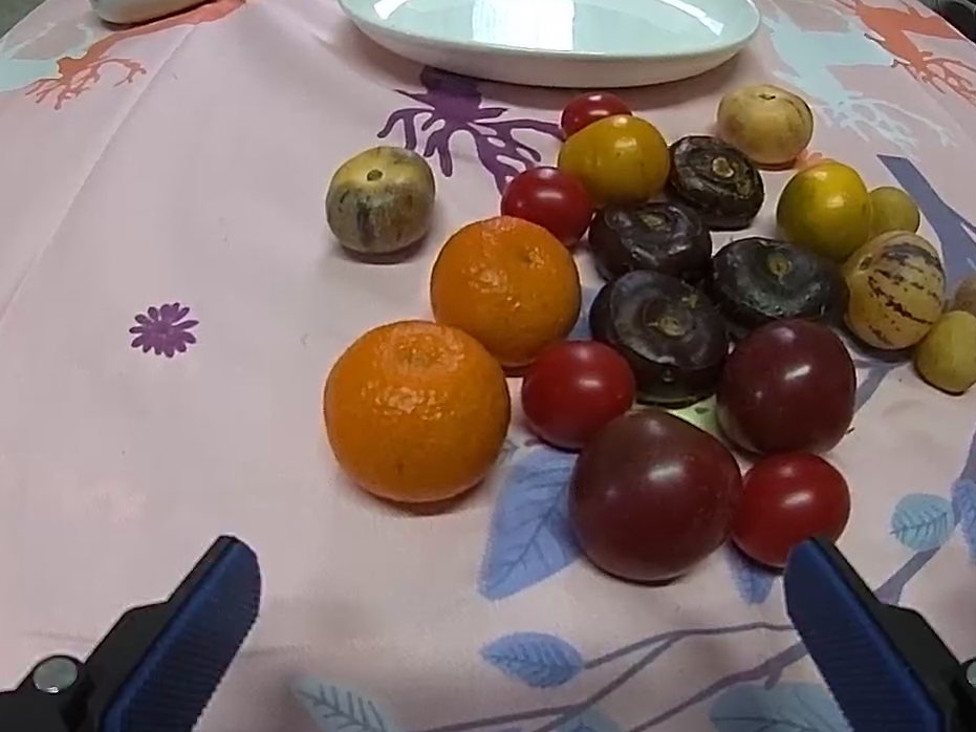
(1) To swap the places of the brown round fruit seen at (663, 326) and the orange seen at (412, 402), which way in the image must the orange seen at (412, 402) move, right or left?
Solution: right
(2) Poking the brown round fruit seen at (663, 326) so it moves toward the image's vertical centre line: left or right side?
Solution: right
